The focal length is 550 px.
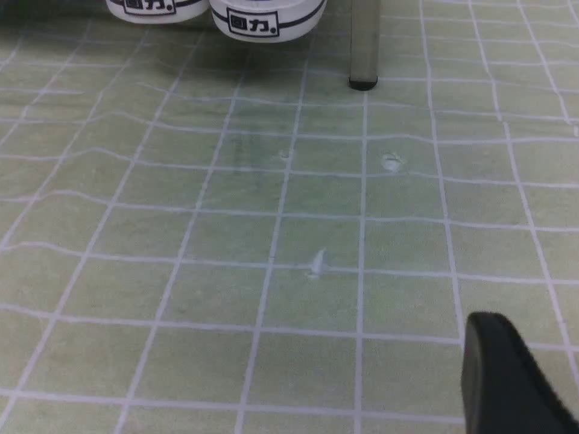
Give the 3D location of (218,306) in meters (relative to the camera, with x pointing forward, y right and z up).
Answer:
(0.271, -0.035, -0.044)

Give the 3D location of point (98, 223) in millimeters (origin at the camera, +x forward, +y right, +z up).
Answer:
(316, -108, -4)

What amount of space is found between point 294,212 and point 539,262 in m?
0.14

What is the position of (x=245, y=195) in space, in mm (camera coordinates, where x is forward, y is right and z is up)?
(328, -26, 13)

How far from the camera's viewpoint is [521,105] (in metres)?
0.39

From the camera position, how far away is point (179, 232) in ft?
1.01

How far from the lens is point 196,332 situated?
260 millimetres

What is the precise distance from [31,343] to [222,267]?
9.5 cm

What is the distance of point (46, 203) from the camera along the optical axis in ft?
1.08

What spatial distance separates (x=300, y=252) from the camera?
294 millimetres

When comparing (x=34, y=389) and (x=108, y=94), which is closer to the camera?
(x=34, y=389)

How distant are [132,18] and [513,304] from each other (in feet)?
0.94

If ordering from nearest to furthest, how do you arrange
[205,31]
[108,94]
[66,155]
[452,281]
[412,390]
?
1. [412,390]
2. [452,281]
3. [66,155]
4. [108,94]
5. [205,31]

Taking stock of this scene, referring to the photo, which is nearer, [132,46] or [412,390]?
[412,390]

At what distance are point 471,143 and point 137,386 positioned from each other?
251 millimetres

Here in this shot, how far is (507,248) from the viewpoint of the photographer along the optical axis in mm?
290

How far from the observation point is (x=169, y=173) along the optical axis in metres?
0.34

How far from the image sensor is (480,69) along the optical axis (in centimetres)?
42.6

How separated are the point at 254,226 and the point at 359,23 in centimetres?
15.8

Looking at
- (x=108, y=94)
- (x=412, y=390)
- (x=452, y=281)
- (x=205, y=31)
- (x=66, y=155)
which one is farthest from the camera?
(x=205, y=31)

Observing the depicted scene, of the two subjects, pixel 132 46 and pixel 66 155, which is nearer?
pixel 66 155

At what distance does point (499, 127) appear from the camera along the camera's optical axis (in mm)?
370

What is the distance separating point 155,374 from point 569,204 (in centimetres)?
24.4
